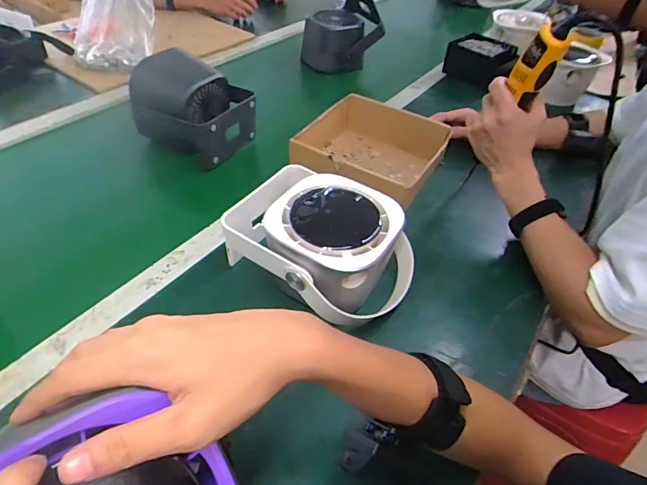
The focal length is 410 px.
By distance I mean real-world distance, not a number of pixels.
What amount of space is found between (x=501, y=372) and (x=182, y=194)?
57.5cm

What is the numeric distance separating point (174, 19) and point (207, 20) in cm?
8.2

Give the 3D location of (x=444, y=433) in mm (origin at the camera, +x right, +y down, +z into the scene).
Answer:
(89, 141, 306)

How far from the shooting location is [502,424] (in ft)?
1.072

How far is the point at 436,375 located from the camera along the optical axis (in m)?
0.307

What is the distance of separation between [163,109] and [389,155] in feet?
1.258

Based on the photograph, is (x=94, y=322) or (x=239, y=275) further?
(x=239, y=275)

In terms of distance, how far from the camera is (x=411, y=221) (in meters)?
0.652

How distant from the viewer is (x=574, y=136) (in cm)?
70.7

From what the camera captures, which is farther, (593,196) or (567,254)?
(593,196)

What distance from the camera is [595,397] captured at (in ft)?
2.215

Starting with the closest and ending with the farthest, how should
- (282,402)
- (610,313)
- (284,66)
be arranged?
(282,402) → (610,313) → (284,66)

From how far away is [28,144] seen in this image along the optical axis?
27.36 inches

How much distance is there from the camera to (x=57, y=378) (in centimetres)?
22.4

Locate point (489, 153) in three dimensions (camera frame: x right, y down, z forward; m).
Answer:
(0.225, -0.121, 0.563)

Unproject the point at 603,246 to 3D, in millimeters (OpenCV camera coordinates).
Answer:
(347, 5, 513)

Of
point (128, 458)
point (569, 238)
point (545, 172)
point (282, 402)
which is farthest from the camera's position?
point (545, 172)

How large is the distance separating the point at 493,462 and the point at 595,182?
1.300 ft

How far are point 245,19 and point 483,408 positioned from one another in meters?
1.154

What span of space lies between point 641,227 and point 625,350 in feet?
0.776

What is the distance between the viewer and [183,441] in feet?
0.675

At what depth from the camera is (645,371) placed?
62.6cm

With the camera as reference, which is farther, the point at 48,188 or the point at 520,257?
the point at 48,188
